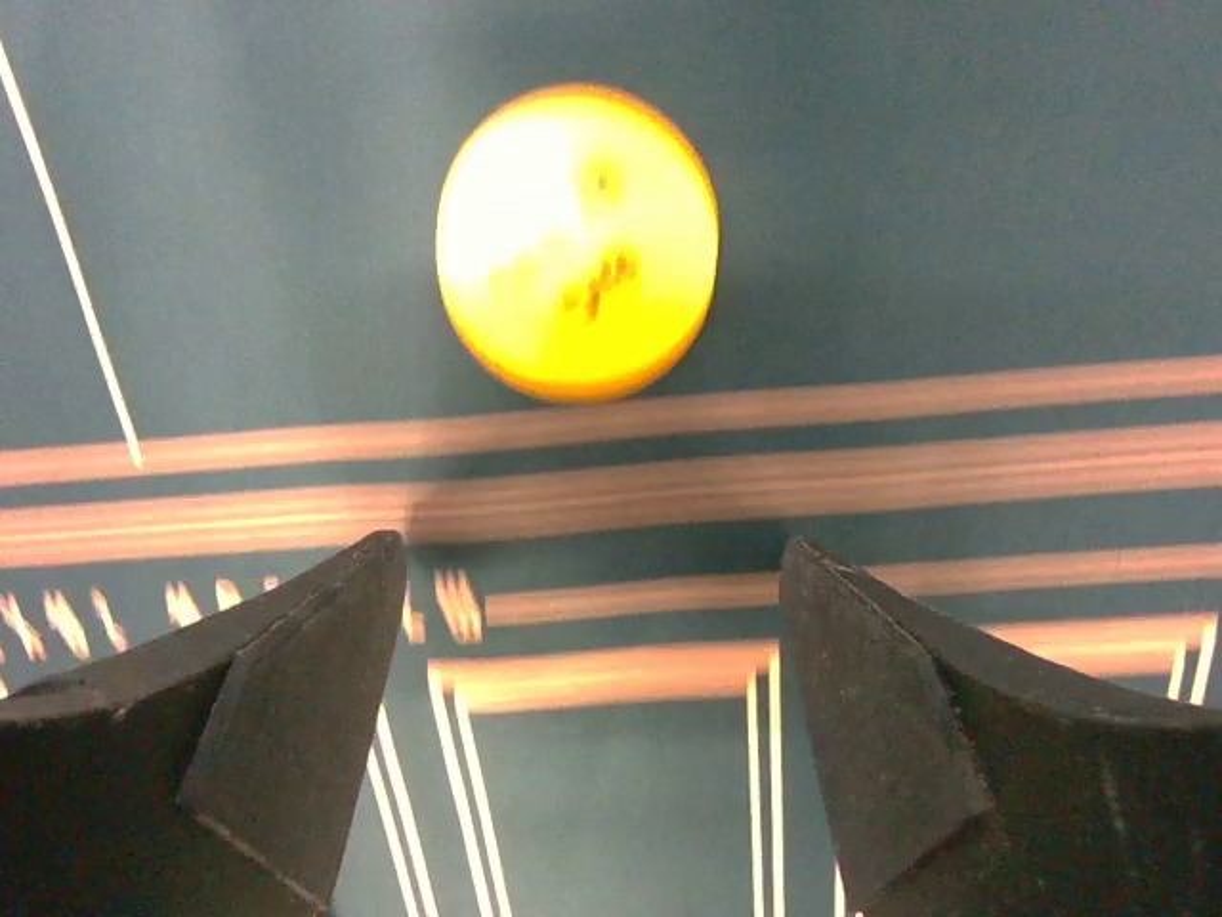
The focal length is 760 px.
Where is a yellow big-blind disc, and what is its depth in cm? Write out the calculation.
Position in the image: (579, 201)
Opposite edges: (578, 86), (578, 400)
Span in the image = 400 − 86 = 314 px
Physical span ≈ 5.3 cm
Depth = focal length × physical span ÷ span in the image = 760 × 5.3 ÷ 314 = 12.8 cm
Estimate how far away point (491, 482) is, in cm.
15.2
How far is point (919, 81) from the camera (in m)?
0.123
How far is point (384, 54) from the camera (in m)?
0.125
